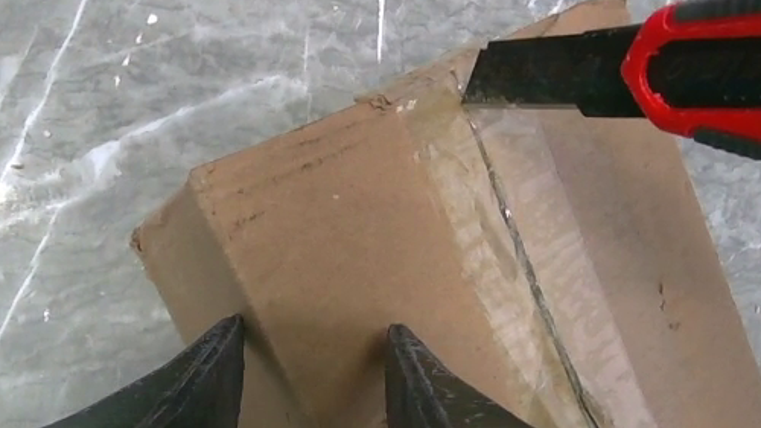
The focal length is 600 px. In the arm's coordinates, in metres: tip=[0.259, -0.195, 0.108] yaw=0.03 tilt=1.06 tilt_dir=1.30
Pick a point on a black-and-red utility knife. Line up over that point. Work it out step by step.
Black-and-red utility knife: pixel (725, 70)
Spot straight below the gripper: (315, 335)
Error right in the picture ≈ 0.052 m
Error up in the picture ≈ 0.051 m
Picture right, in the arm's axes = (cos(yaw), sin(yaw)) = (cos(0.03), sin(0.03)) = (1.000, 0.030)
Picture up, in the arm's axes = (-sin(yaw), cos(yaw)) = (-0.030, 1.000)
Move = error right · picture right + error up · picture up = 0.052 · (1.000, 0.030) + 0.051 · (-0.030, 1.000) = (0.050, 0.053) m
Goal = tip + move = (0.259, -0.195) + (0.050, 0.053) = (0.309, -0.142) m
Distance to move = √(0.050² + 0.053²) = 0.073 m
Lined up to begin with (within 0.02 m)? 0.073 ≥ 0.02, so no
